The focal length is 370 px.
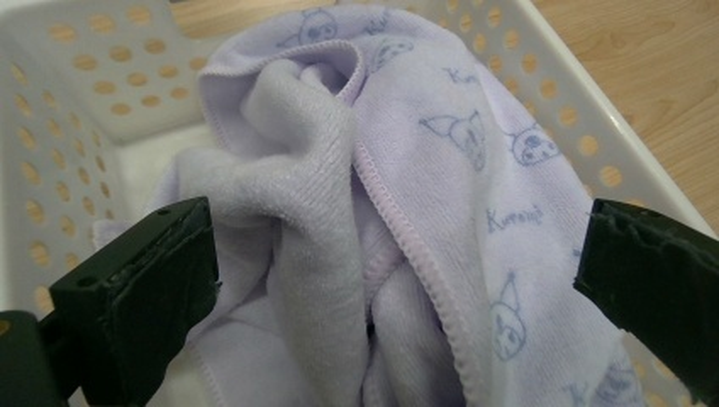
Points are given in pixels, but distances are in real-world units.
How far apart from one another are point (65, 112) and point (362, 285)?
0.154 metres

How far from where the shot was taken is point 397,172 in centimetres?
11.3

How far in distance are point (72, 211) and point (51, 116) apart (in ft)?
0.139

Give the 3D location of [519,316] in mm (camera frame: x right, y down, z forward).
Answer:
(51, 36, 116)

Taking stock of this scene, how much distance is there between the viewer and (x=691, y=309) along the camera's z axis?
6.3 cm

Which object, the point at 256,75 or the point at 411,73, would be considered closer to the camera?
the point at 411,73

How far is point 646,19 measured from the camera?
0.945 ft

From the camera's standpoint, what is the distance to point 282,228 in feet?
0.308

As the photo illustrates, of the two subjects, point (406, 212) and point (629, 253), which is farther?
point (406, 212)

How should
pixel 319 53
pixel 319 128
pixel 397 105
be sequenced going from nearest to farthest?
1. pixel 319 128
2. pixel 397 105
3. pixel 319 53

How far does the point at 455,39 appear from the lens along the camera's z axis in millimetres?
164

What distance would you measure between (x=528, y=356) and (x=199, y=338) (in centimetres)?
13.6

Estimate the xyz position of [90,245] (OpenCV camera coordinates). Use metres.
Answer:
(-0.105, 0.017, 0.143)

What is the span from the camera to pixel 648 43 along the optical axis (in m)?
0.277

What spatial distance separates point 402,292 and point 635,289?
0.052 m

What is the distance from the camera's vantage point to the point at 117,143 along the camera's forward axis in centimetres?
19.9

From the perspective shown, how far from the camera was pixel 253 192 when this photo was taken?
86 millimetres
